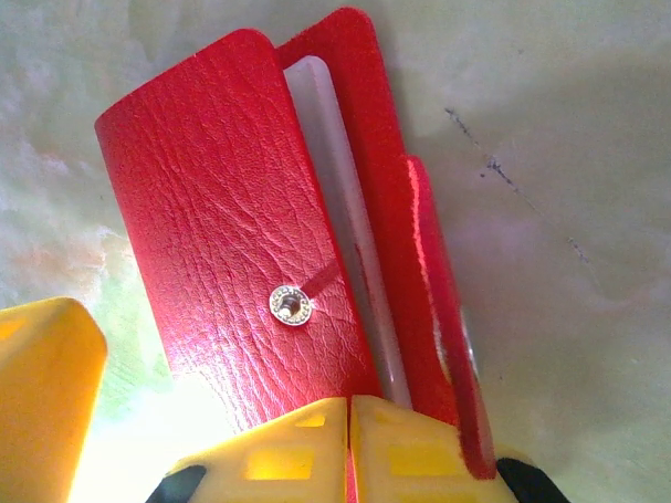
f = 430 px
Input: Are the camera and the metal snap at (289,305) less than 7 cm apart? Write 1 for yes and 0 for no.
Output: 0
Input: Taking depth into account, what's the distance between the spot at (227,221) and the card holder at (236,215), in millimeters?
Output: 3 mm.
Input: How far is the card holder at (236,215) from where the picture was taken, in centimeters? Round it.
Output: 9 cm.
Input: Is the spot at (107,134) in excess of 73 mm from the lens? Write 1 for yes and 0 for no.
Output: 1
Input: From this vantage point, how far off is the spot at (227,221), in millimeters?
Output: 93 mm.
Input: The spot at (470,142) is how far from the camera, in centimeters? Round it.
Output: 8 cm.
